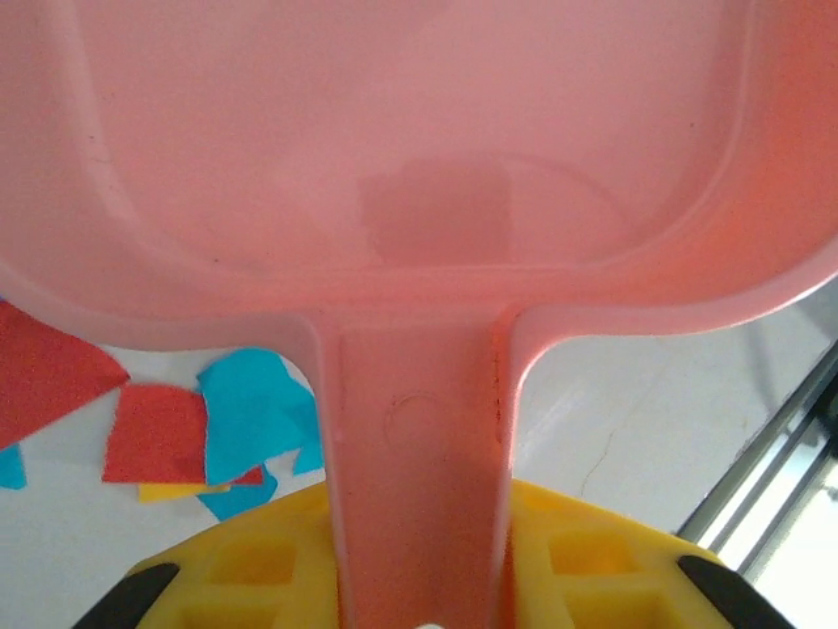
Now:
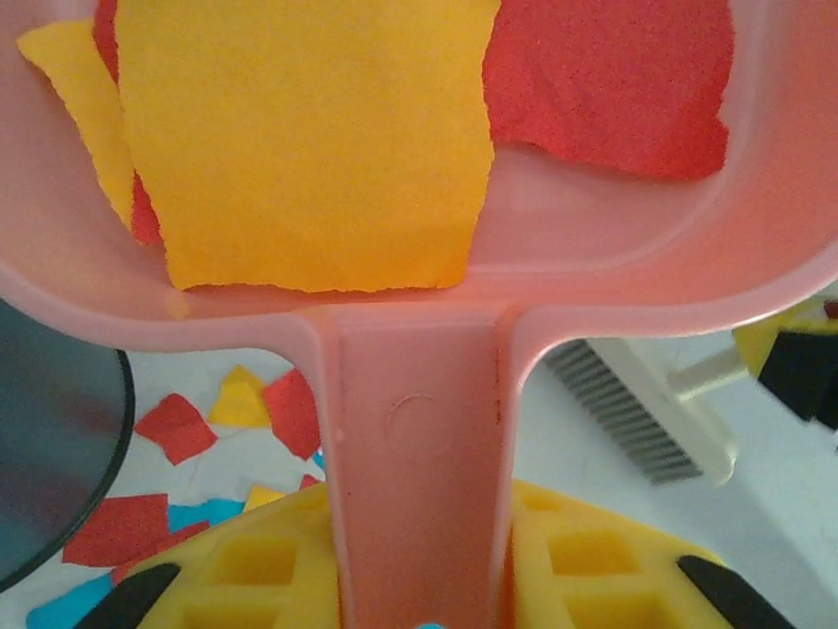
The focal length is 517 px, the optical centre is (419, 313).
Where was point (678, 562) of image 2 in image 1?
on the gripper
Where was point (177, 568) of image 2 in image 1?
on the gripper
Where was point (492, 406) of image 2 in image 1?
moved
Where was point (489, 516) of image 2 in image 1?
moved
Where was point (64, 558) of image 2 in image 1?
out of view
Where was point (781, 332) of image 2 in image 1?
out of view
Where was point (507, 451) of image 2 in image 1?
moved
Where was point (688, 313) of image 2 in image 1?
moved
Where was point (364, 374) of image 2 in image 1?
moved
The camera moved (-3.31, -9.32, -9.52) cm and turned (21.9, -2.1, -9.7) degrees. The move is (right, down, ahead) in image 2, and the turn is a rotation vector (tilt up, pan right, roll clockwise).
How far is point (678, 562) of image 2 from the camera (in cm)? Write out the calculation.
In image 1: it moves with the camera, so can't triangulate
Estimated depth ≈ 6.5 cm
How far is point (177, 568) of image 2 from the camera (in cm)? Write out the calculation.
In image 1: it moves with the camera, so can't triangulate
Estimated depth ≈ 6.5 cm
